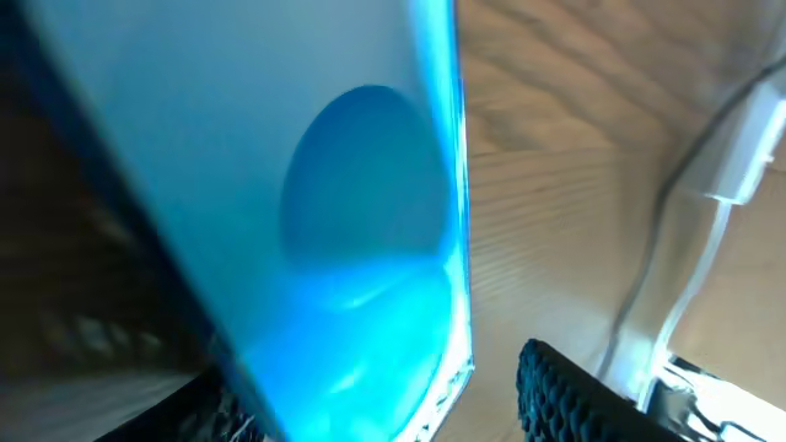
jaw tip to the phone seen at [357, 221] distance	0.035 meters
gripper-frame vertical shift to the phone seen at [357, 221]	0.033 meters up
